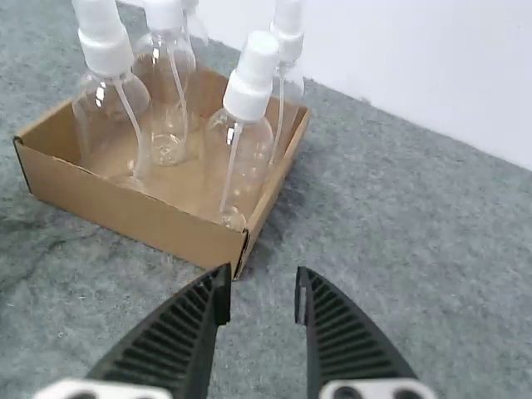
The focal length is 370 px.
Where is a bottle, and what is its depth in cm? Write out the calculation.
Position in the image: (238, 136)
Edges: (206, 127), (271, 131)
Span in the image = sqrt((271 - 206)^2 + (131 - 127)^2) = 65 px
True span: about 3.6 cm
Distance = focal length * true span / span in the image = 370 * 3.6 / 65 = 20.5 cm
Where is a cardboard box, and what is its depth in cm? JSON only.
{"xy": [46, 149], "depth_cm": 24.1}
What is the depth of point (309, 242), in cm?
27.2
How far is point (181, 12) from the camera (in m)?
0.227
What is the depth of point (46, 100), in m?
0.325
